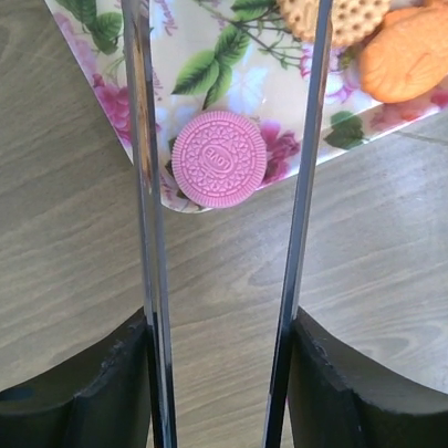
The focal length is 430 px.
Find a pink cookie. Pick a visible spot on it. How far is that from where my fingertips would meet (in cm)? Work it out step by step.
Where the fingertips would meet: pixel (219, 313), depth ≈ 14.9 cm
Pink cookie: pixel (219, 158), depth ≈ 19.9 cm
Ahead = object depth − fingertip depth = 19.9 − 14.9 = 5.0 cm
Right of the fingertips ≈ -0.1 cm
Down from the fingertips ≈ -6.5 cm
Straight-line distance = √(ahead² + right² + down²) = √(5.0² + (-0.1)² + (-6.5)²) = 8.2 cm
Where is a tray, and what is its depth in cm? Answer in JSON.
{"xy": [227, 53], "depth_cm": 19.4}
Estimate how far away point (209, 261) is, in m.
0.240
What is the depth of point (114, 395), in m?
0.087
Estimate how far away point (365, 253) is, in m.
0.238
